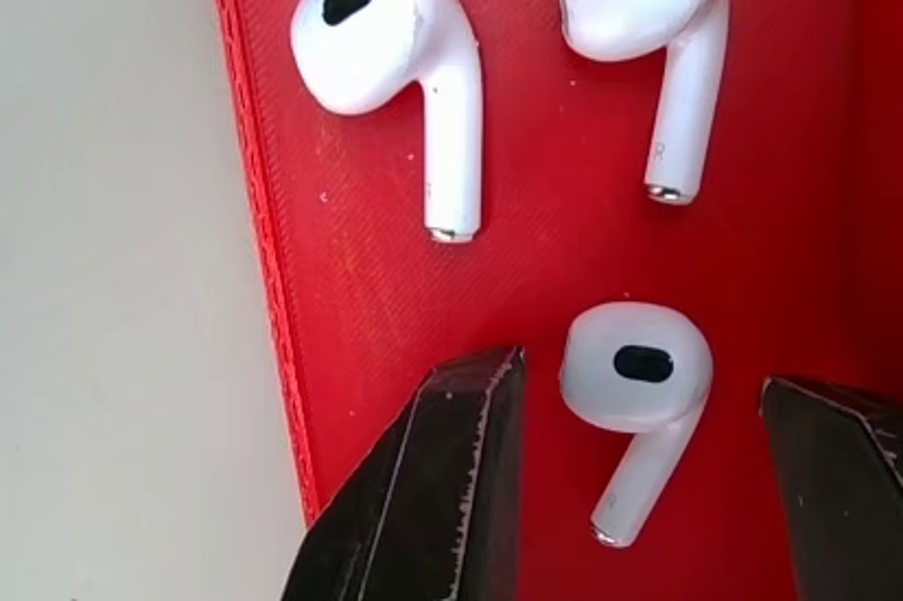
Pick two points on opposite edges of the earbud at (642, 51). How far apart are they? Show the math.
Physical size: about 1.6 cm
Opposite edges: (576, 51), (724, 51)
Apparent size = 724 - 576 = 148 px
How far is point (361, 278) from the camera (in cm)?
10.2
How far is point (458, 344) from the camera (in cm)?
10.5
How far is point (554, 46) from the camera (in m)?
0.10
